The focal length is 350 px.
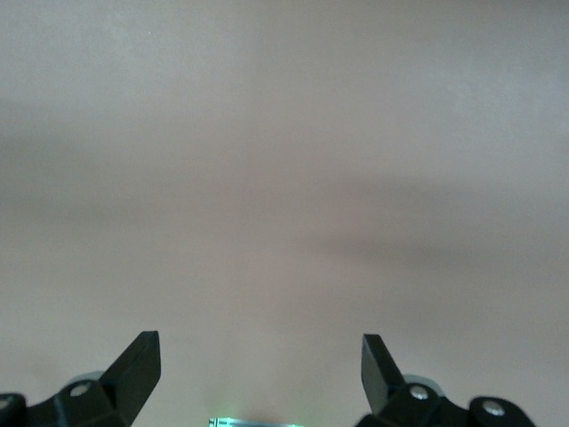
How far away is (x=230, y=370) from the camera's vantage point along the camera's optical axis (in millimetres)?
644

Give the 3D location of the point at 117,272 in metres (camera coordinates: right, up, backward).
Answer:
(-0.286, -0.098, -0.579)

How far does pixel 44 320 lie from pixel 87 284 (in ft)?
0.379

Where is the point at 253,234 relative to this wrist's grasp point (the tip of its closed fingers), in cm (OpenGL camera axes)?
(-4.3, 2.8, -39.6)

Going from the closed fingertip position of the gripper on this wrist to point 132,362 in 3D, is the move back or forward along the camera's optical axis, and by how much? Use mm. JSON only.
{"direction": "back", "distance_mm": 41}

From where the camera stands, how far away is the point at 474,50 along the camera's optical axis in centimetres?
47.6

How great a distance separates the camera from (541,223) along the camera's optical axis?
1.831 ft

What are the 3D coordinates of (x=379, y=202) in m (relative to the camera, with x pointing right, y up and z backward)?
(0.146, 0.020, -0.544)

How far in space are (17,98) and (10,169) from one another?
109 millimetres

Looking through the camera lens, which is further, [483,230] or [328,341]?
[328,341]

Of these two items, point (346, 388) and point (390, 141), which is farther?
point (346, 388)

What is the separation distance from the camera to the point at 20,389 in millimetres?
652

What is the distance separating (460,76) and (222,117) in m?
0.347

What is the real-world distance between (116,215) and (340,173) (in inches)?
14.21

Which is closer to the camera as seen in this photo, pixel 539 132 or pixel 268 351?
pixel 539 132

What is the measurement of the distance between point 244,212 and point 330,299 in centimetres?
21.4

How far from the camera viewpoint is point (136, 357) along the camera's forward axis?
12.6 cm

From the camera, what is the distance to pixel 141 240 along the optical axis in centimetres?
56.1

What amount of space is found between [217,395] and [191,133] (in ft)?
1.623

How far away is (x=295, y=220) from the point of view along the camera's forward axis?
55.3 centimetres

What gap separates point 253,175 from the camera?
53.0 centimetres

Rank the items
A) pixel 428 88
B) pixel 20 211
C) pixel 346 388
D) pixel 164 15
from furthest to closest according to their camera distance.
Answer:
pixel 346 388 → pixel 20 211 → pixel 428 88 → pixel 164 15

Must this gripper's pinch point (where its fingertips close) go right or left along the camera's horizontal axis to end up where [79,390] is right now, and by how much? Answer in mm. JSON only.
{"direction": "left", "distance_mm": 52}

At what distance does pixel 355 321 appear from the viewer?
0.613 m

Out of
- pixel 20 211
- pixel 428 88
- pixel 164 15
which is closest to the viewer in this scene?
pixel 164 15

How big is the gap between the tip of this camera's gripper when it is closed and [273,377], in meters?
0.547

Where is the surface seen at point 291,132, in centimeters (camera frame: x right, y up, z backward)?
(0.6, 12.1, -51.0)
